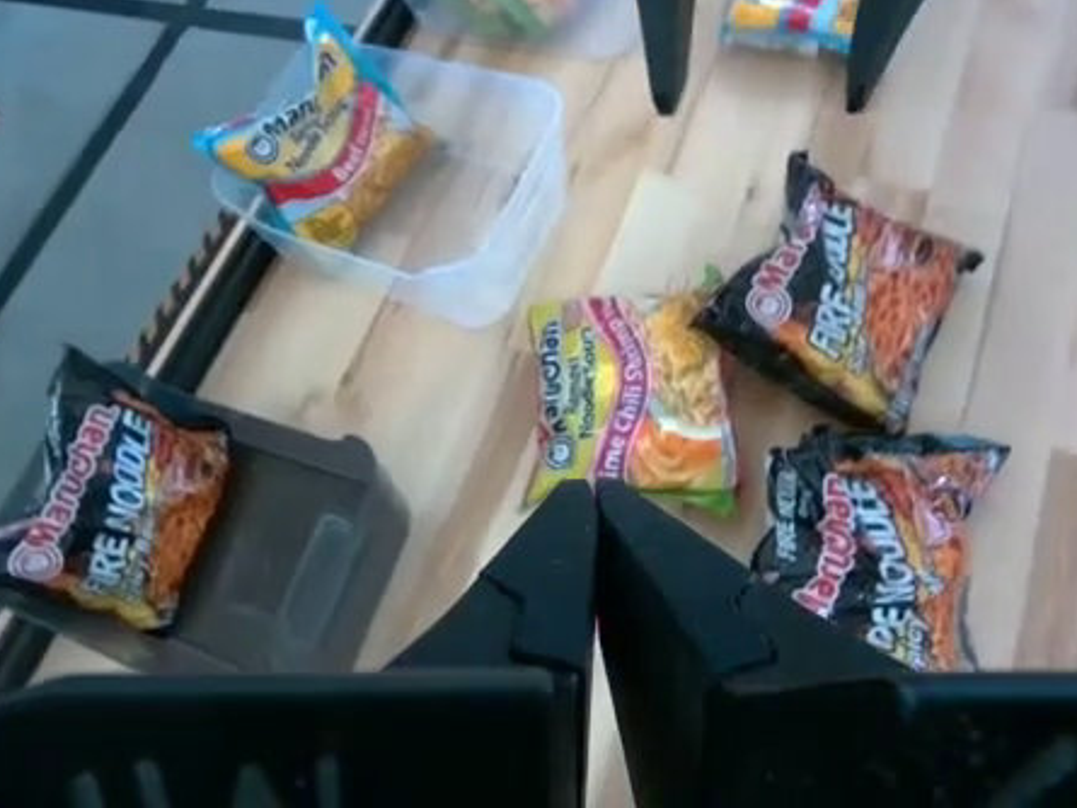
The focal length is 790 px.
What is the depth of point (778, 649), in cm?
6.1
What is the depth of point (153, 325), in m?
0.534
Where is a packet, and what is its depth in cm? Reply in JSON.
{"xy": [828, 310], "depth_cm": 40.1}
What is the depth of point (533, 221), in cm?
50.6
